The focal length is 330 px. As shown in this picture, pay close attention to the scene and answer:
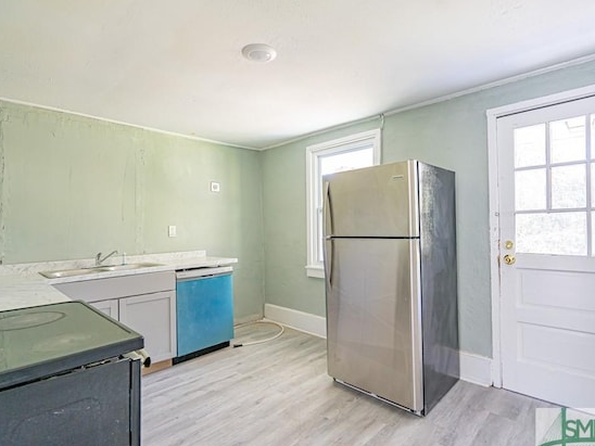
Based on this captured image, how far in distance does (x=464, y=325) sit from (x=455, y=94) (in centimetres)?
182

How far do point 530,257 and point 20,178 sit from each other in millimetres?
3936

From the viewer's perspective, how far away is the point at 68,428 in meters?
0.79

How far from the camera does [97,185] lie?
311 centimetres

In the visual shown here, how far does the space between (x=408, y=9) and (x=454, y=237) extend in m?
1.67

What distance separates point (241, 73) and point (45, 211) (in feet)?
6.75

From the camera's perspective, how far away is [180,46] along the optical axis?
190cm

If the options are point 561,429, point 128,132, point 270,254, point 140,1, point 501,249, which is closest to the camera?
point 140,1

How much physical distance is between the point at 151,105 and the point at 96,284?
1498 mm

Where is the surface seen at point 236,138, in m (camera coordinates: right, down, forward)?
(-0.71, -0.98, 3.87)

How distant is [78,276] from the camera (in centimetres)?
241

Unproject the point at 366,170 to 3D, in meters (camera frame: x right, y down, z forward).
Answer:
(0.48, -0.36, 2.32)

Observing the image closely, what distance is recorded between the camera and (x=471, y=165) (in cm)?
259

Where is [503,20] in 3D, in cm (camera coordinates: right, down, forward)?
(105, -104, 171)

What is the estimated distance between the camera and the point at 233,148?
13.8 feet

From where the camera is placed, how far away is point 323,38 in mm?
1845

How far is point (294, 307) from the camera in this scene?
158 inches

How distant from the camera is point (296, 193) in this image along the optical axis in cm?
399

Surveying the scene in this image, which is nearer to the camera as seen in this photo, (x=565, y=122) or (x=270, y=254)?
(x=565, y=122)

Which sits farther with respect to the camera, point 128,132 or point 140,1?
point 128,132

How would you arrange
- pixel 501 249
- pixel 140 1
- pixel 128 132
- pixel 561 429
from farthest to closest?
pixel 128 132, pixel 501 249, pixel 561 429, pixel 140 1

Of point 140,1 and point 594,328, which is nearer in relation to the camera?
point 140,1

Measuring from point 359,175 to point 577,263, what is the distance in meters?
1.51
